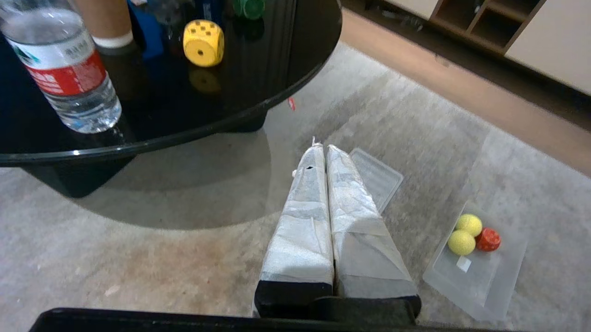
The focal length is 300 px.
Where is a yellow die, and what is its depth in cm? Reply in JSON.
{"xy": [204, 33], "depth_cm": 43.0}
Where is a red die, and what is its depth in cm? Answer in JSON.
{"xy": [489, 238], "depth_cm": 80.8}
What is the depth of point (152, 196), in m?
0.803
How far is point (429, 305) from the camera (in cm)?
74.3
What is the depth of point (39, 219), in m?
0.725
